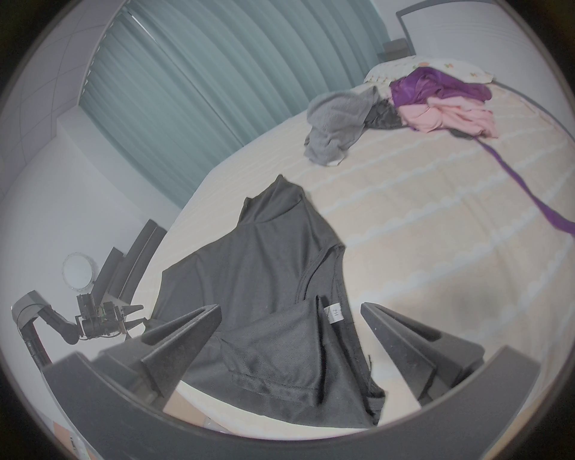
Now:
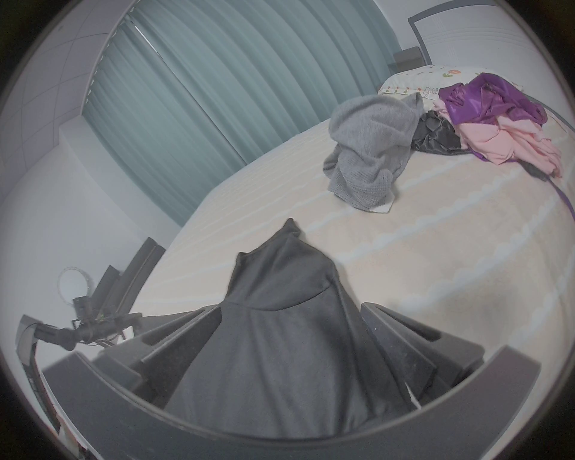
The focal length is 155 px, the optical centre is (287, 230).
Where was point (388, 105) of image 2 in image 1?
[346, 98]
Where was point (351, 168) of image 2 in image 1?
[315, 140]
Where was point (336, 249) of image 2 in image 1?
[305, 186]
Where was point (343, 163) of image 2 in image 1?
[311, 137]
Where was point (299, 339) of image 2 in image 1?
[282, 227]
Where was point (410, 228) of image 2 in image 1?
[347, 171]
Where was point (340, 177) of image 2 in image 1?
[310, 146]
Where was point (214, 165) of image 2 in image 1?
[213, 147]
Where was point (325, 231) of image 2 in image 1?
[301, 179]
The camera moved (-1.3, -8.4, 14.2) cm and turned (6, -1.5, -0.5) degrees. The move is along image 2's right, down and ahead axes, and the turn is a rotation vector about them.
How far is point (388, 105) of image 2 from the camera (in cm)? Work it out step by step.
Match in image 1: (346, 98)
Lens distortion: too large to triangulate
Depth by eye ~ 19.1 cm
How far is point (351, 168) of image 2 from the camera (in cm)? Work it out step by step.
Match in image 1: (315, 140)
Lens distortion: too large to triangulate
Depth by eye ~ 19.3 cm
